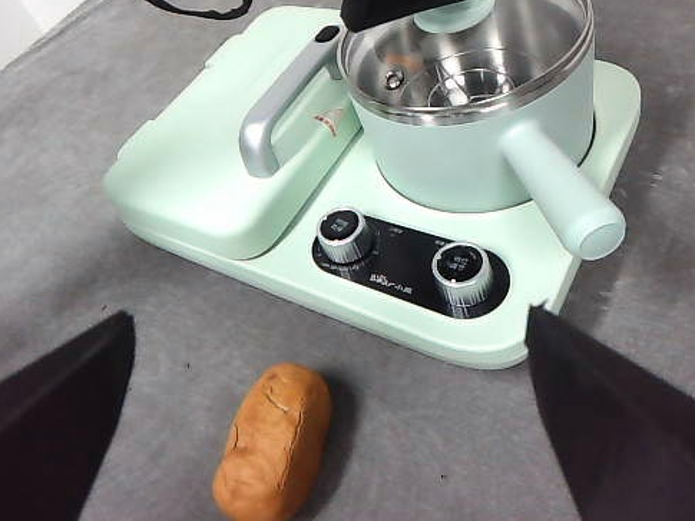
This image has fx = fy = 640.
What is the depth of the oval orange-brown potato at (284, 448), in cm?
37.6
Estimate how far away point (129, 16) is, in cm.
92.5
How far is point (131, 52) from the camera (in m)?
0.845
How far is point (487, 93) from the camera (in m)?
0.387
